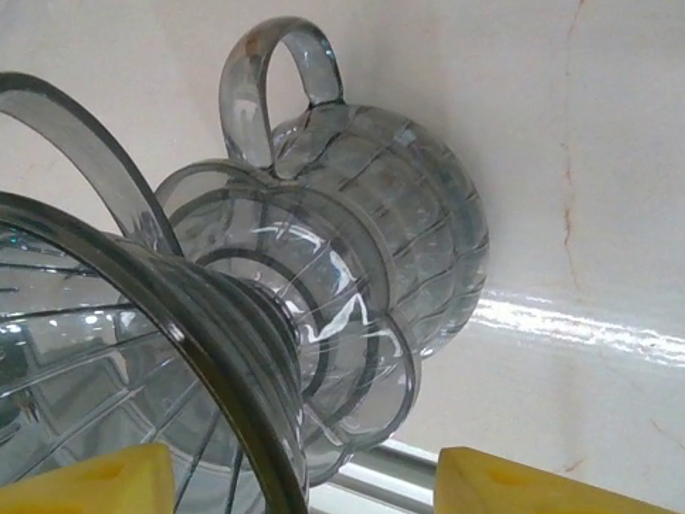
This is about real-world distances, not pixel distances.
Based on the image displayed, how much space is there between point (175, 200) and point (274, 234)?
0.103 ft

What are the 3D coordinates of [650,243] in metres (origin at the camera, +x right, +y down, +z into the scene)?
(0.108, -0.005, 0.206)

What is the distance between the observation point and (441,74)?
0.700ft

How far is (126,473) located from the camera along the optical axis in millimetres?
75

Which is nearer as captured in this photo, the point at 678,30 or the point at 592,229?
the point at 678,30

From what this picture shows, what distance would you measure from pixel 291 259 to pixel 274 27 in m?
0.07

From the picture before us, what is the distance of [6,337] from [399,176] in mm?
122

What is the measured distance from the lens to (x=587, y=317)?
220 millimetres

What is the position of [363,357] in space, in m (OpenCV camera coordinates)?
(0.006, 0.027, 0.150)

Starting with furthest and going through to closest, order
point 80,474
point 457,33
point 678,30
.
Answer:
point 457,33 > point 678,30 > point 80,474

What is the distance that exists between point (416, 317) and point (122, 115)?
7.26 inches

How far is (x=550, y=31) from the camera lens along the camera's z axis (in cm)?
19.7

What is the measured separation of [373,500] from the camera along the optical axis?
0.29m

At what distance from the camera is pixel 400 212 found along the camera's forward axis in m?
0.17

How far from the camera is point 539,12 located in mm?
196

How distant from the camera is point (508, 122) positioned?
21.0 cm

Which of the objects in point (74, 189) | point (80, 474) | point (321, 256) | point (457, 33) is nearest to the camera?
point (80, 474)

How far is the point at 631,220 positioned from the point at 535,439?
101 mm

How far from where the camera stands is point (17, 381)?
0.12 m

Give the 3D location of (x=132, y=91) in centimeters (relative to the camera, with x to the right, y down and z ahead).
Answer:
(-10.2, -8.1, 26.5)

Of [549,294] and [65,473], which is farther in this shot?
[549,294]

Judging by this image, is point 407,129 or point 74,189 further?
point 74,189

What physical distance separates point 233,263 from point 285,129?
83 mm
